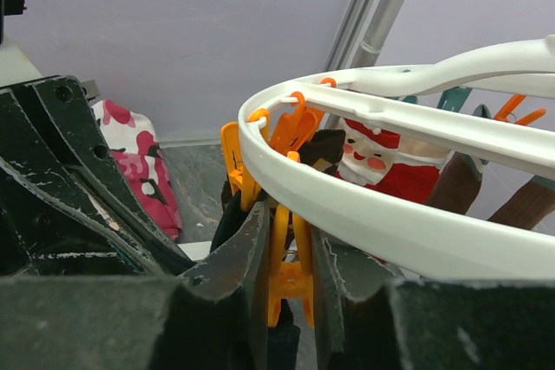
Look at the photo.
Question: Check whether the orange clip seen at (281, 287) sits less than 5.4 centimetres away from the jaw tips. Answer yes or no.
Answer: Yes

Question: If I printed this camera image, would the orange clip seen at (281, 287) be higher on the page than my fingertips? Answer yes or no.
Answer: No

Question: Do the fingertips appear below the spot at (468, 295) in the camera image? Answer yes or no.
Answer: No

